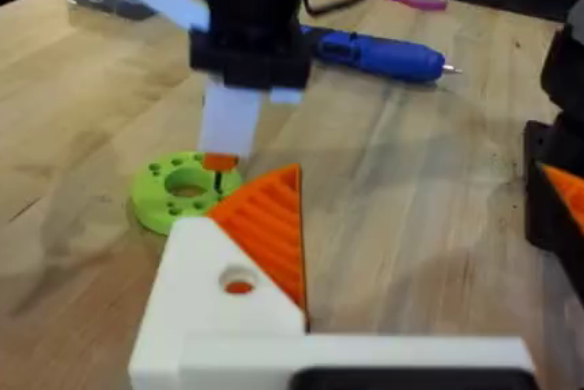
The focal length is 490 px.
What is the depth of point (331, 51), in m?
0.61
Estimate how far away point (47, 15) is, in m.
0.66
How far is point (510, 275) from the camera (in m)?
0.38
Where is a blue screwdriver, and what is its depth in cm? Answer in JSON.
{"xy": [395, 58], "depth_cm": 59.1}
